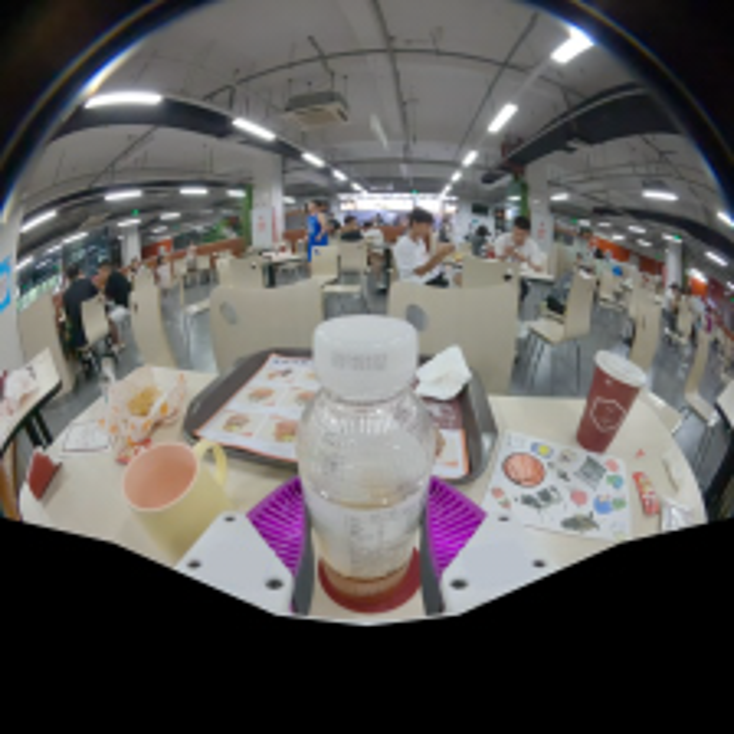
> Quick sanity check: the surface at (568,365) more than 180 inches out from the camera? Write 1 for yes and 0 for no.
0
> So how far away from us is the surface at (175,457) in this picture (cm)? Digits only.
21.3
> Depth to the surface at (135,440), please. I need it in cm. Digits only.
30.7
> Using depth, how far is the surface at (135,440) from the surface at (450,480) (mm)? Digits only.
434
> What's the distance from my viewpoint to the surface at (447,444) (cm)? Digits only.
33.9
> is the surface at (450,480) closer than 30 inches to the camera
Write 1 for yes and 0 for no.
1
